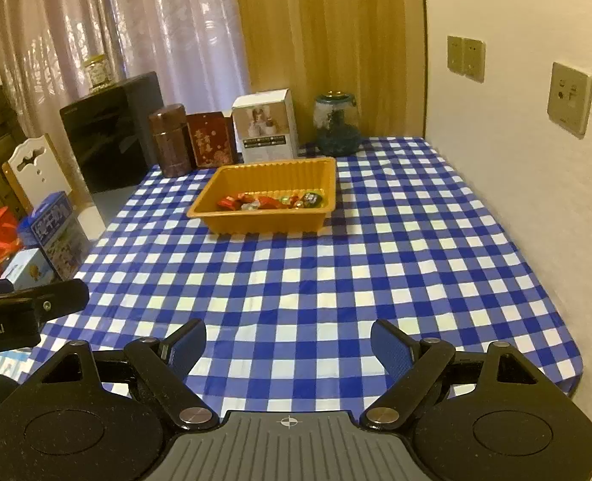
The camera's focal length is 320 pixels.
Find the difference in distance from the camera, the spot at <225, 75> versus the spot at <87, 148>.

57 cm

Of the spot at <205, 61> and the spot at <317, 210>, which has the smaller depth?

the spot at <317, 210>

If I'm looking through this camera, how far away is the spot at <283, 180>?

72 cm

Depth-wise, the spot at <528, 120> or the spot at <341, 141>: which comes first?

the spot at <528, 120>

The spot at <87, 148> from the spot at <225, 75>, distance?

89 cm

